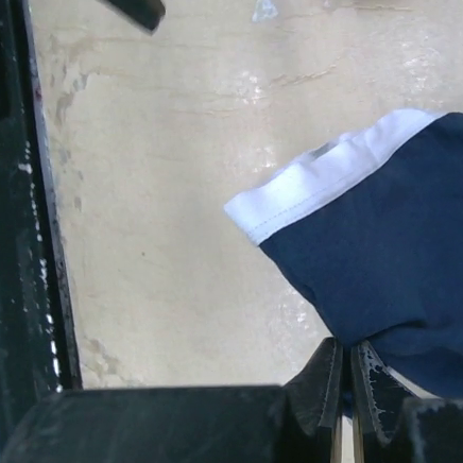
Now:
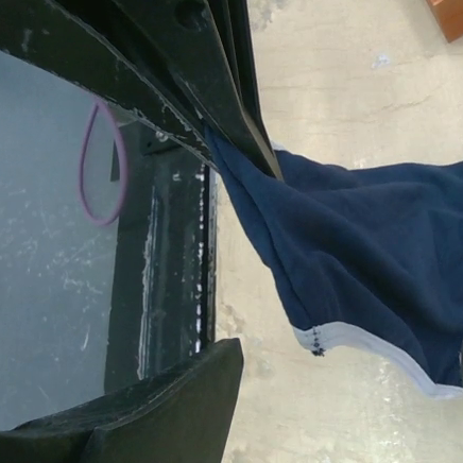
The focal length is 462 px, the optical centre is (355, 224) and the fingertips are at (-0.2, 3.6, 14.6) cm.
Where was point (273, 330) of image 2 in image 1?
[156, 370]
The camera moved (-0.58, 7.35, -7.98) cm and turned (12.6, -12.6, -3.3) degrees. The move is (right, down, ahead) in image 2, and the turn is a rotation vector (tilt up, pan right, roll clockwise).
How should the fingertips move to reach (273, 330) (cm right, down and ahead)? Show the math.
In image 1: (156, 370)
Lens distortion: small
Without the rotation = (156, 370) rotated by (-12.6, 12.6, 3.3) degrees = (244, 467)
Parallax in y = 467 - 330 = 137 px
Pixels from centre = 467 - 224 = 243 px
Depth = (focal length · move down - pixels from centre · move ahead) / parallax = (462 · 7.35 - 243 · (-7.98)) / 137 = (3395.7 - (-1939.14)) / 137 = 5334.84 / 137 = 38.9 cm
Right of the camera = (x - centre x) · depth / focal length = (273 - 355) · 38.9 / 462 = -6.9 cm
Down from the camera = (y - centre y) · depth / focal length = (330 - 224) · 38.9 / 462 = 8.9 cm
From the fingertips = (right, down, depth) - fingertips = (-6.9, 8.9, 38.9) - (-0.2, 3.6, 14.6) = (-6.7, 5.3, 24.3) cm
Between the fingers? no
